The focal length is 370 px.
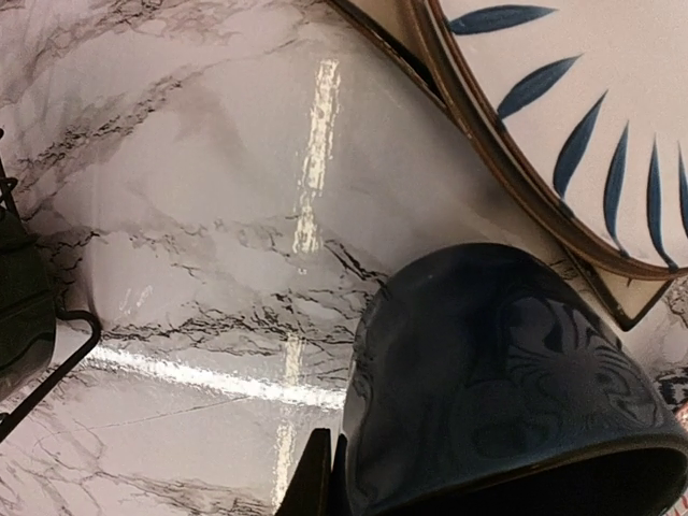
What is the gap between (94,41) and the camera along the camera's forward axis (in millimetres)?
125

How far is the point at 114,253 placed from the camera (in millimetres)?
145

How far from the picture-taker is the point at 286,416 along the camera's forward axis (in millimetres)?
159

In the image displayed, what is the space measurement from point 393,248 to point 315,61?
0.078 meters

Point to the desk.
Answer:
[215,161]

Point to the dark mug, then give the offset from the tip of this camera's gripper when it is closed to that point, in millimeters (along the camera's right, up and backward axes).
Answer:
(505, 398), offset (27, 29, 41)

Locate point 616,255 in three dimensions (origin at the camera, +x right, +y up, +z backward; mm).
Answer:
(95, 0, -100)

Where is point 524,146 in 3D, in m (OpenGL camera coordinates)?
(0.056, 0.032, -0.097)

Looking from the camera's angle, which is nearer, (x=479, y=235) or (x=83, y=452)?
(x=479, y=235)

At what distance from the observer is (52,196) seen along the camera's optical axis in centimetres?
14.1

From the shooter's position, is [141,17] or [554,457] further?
[141,17]

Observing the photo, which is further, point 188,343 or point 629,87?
point 188,343

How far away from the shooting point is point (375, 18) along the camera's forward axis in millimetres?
104

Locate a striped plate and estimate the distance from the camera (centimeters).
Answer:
(581, 97), 9.6 centimeters

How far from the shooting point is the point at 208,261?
0.145 m

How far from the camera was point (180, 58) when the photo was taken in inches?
5.03

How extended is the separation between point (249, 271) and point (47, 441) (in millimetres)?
200

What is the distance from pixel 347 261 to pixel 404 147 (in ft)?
0.159

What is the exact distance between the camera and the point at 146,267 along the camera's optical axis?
146 millimetres
